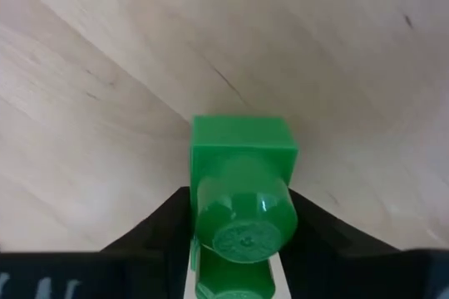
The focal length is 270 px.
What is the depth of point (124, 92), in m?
0.08
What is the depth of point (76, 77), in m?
0.08
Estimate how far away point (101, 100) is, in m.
0.09
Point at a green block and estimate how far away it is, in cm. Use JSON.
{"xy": [244, 146], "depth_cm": 7.6}
